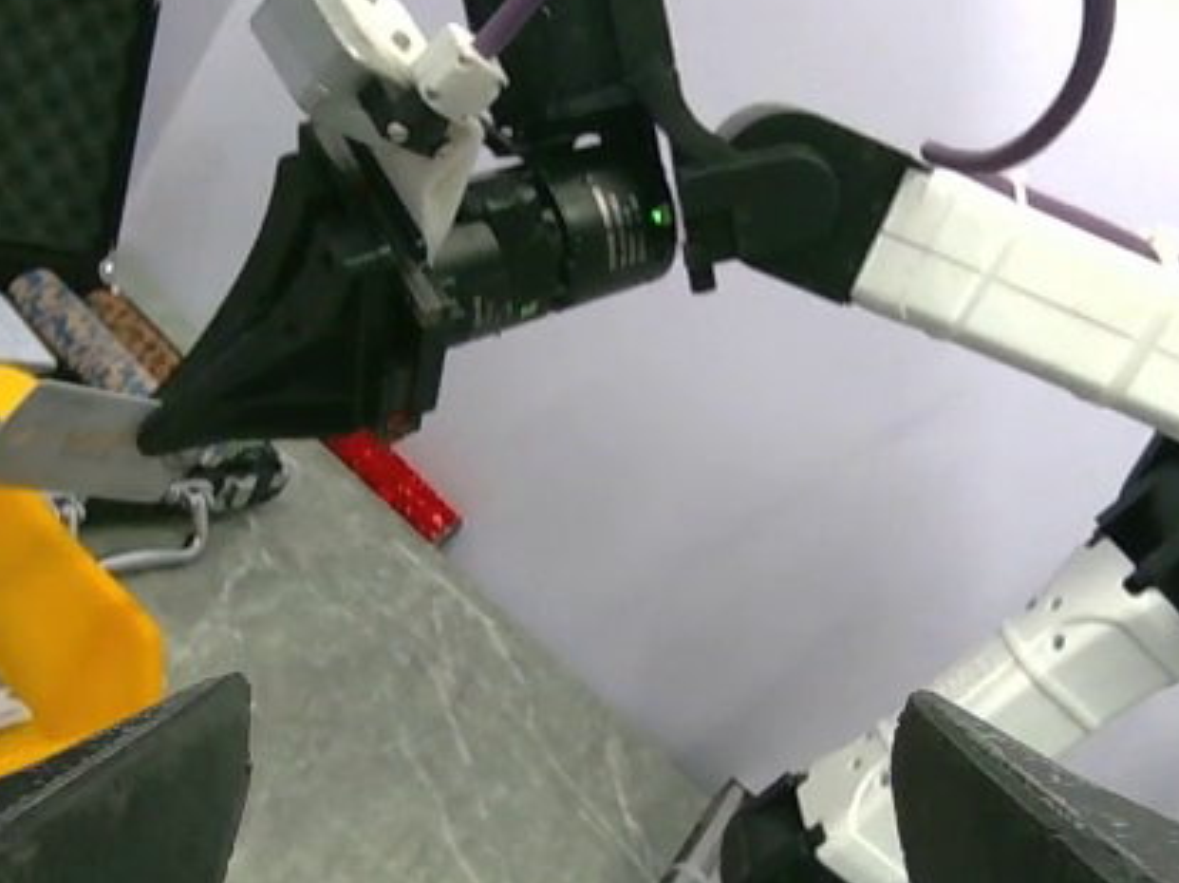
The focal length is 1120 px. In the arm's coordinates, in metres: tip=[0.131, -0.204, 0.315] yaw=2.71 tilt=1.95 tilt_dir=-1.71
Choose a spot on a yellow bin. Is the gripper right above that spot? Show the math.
Yellow bin: pixel (66, 639)
Where the gripper would land: below the picture
Error right in the picture: about -0.105 m
Error up in the picture: about 0.295 m
Picture right, in the arm's axes = (cos(yaw), sin(yaw)) = (cos(2.71), sin(2.71)) = (-0.908, 0.418)
Picture up, in the arm's axes = (-sin(yaw), cos(yaw)) = (-0.418, -0.908)
Move = error right * picture right + error up * picture up = -0.105 * (-0.908, 0.418) + 0.295 * (-0.418, -0.908) = (-0.028, -0.312) m
Target = tip + move = (0.131, -0.204) + (-0.028, -0.312) = (0.103, -0.516) m
Length of the move = sqrt((-0.028)^2 + (-0.312)^2) = 0.313 m
Lined up (within 0.02 m)? 0.313 >= 0.02, so no
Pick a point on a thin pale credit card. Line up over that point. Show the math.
Thin pale credit card: pixel (66, 440)
Where the gripper would land: below the picture
Error right in the picture: about -0.129 m
Error up in the picture: about 0.232 m
Picture right, in the arm's axes = (cos(yaw), sin(yaw)) = (cos(2.71), sin(2.71)) = (-0.908, 0.418)
Picture up, in the arm's axes = (-sin(yaw), cos(yaw)) = (-0.418, -0.908)
Move = error right * picture right + error up * picture up = -0.129 * (-0.908, 0.418) + 0.232 * (-0.418, -0.908) = (0.020, -0.265) m
Target = tip + move = (0.131, -0.204) + (0.020, -0.265) = (0.151, -0.469) m
Length of the move = sqrt(0.020^2 + (-0.265)^2) = 0.266 m
Already lined up (within 0.02 m)? 0.266 >= 0.02, so no
